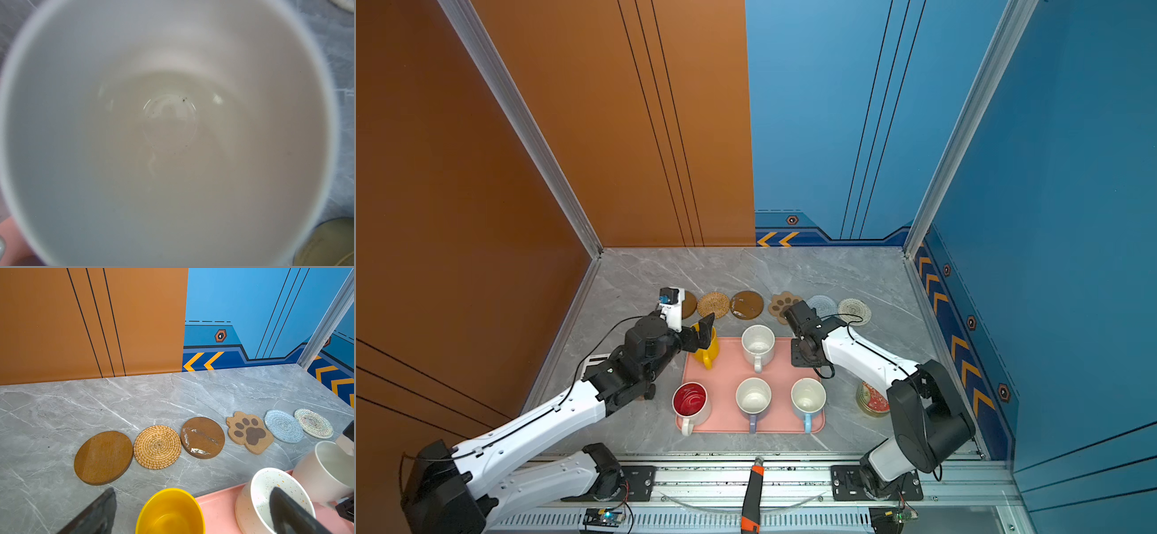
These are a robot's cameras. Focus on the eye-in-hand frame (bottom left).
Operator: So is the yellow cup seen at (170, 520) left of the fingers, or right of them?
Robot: For the yellow cup seen at (170, 520), it's left.
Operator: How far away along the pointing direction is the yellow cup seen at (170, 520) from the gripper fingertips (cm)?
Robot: About 9.9 cm.
